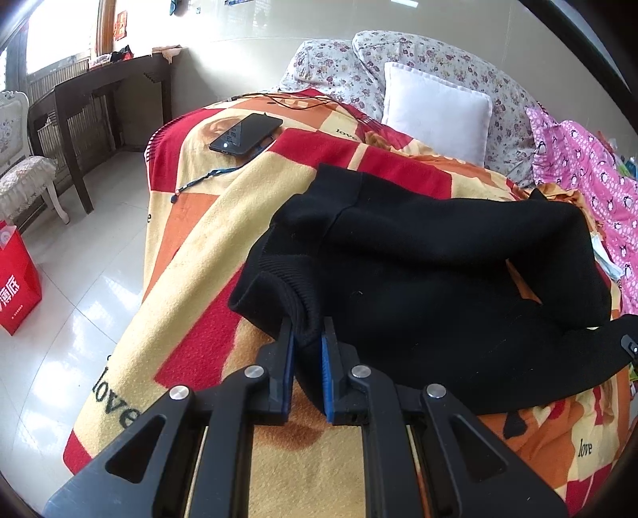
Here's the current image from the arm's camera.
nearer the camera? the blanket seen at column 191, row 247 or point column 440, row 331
point column 440, row 331
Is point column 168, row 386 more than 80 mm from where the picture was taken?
Yes.
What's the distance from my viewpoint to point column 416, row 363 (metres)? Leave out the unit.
0.132
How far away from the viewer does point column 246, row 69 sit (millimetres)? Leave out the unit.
1031
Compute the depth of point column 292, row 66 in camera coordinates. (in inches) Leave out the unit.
29.4
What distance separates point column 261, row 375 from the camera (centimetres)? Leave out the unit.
7.5
